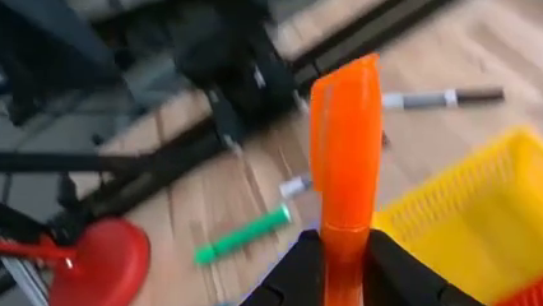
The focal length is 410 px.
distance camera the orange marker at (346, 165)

about 8.8 cm

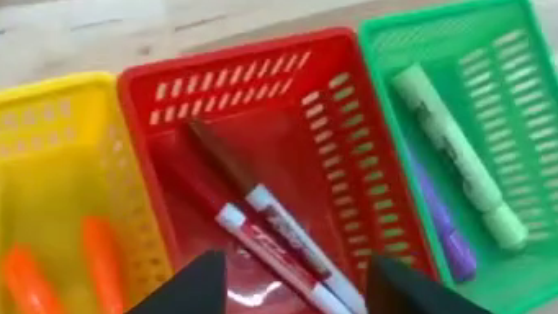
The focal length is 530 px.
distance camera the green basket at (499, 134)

about 31.7 cm

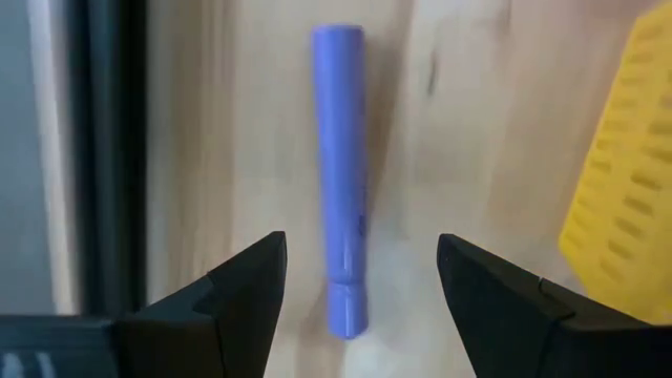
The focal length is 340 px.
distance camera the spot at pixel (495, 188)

about 13.3 cm

